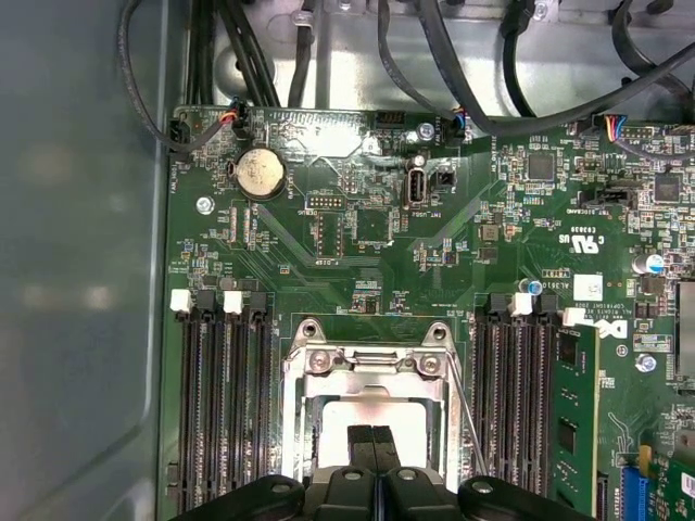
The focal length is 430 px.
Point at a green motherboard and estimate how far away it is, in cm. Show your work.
Position in the image: (377, 227)
Endpoints: (166, 313), (680, 315)
Apparent span = √((680 − 166)² + (315 − 313)²) = 514 px
Actual span ≈ 22.5 cm
Depth = focal length × actual span ÷ apparent span = 430 × 22.5 ÷ 514 = 18.8 cm
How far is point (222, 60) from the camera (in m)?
0.203
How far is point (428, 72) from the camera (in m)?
0.203
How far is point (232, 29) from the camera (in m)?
0.196
